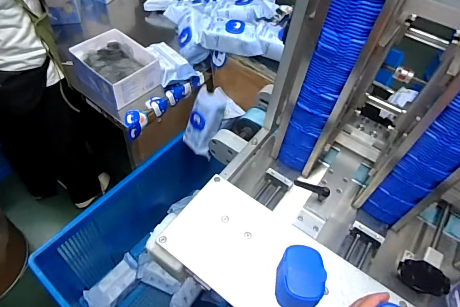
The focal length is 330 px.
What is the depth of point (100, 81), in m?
1.12
